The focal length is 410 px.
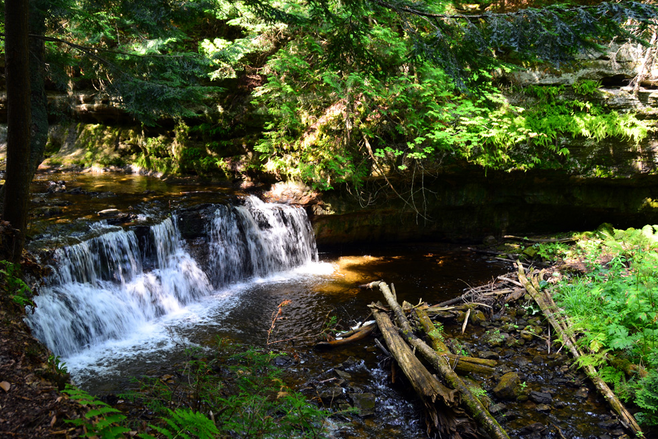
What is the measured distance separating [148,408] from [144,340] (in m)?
3.39

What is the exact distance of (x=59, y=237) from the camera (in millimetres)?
7706

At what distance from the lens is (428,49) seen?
4.69m

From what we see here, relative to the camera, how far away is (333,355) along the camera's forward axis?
6.68 metres

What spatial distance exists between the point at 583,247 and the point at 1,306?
1194 cm

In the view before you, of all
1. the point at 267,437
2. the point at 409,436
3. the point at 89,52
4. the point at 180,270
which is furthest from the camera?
the point at 180,270

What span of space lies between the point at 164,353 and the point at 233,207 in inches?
195

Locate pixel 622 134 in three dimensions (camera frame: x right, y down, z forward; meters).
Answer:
(7.57, -2.19, 11.38)

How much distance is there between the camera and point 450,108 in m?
10.5

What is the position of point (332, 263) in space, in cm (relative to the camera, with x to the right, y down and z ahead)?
(7, 122, 1155)

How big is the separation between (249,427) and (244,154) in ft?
37.5

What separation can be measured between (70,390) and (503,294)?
8180mm

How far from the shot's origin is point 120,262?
818cm

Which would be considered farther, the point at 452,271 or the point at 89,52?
the point at 452,271

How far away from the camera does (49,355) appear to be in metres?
3.14

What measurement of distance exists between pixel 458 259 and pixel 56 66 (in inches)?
425

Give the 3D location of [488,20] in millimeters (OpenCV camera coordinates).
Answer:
(1722, -2158, 4667)

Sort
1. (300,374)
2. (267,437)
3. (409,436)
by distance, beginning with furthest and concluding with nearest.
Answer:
(300,374), (409,436), (267,437)

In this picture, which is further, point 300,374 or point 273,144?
point 273,144

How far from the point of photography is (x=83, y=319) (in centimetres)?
682

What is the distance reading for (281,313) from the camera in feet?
27.1

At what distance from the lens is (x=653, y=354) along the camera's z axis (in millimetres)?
5777

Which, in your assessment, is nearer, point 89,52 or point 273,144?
point 89,52
